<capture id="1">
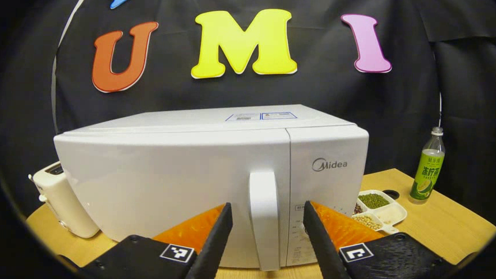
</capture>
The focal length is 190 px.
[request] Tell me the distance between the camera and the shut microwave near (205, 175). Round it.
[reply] 16 cm
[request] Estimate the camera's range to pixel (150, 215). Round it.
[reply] 18 cm
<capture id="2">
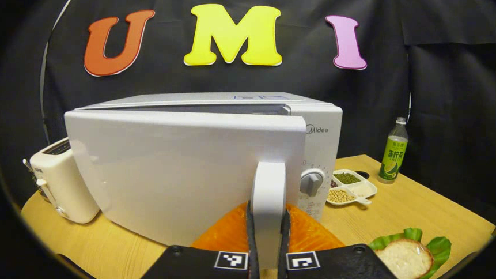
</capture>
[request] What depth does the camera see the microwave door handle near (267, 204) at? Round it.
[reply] 10 cm
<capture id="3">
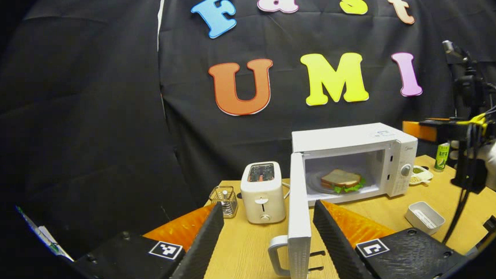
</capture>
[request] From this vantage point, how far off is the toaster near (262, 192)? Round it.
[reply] 48 cm
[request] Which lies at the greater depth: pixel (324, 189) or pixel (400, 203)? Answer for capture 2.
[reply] pixel (400, 203)
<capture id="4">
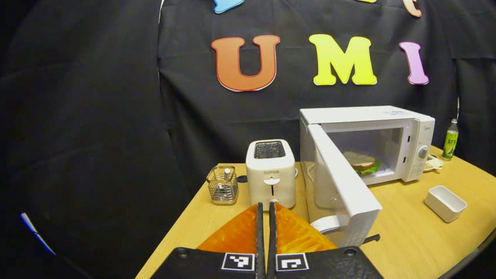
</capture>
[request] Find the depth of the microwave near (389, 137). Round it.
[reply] 47 cm
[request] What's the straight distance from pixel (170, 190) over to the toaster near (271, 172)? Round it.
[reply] 62 cm
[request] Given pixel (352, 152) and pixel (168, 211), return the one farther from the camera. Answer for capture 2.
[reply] pixel (352, 152)
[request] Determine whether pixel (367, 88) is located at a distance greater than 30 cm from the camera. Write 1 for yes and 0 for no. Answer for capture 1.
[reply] 1
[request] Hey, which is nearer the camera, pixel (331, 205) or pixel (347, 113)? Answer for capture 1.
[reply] pixel (331, 205)
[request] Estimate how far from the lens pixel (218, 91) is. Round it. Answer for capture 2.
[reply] 61 cm
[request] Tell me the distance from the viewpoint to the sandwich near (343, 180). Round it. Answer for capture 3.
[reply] 54 cm
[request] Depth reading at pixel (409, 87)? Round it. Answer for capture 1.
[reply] 50 cm
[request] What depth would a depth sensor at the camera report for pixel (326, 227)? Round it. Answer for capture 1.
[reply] 11 cm
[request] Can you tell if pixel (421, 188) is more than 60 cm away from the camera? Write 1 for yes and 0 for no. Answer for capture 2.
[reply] 0
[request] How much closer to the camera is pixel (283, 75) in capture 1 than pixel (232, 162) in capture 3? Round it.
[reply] 35 cm
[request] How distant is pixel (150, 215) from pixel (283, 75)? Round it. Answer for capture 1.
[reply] 55 cm
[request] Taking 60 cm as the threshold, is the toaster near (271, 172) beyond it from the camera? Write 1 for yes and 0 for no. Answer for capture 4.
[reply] 0
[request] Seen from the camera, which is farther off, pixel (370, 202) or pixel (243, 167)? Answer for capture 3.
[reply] pixel (243, 167)
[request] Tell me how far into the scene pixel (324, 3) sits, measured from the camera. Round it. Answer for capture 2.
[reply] 54 cm
